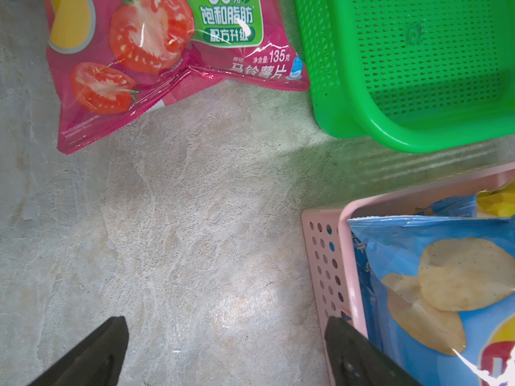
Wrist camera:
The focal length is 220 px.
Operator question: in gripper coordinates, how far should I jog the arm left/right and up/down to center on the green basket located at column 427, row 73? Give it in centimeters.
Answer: right by 25.6 centimetres, up by 10.1 centimetres
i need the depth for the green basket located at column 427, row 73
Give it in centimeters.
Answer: 27.6 centimetres
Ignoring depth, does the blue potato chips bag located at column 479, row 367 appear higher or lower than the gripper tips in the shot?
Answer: lower
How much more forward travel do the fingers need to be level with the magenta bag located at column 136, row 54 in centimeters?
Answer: 9.9 centimetres
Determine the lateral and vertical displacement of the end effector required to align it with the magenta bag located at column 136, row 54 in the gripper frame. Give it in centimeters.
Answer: left by 5.8 centimetres, up by 10.4 centimetres
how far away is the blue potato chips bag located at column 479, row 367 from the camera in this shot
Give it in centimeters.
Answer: 12.5 centimetres
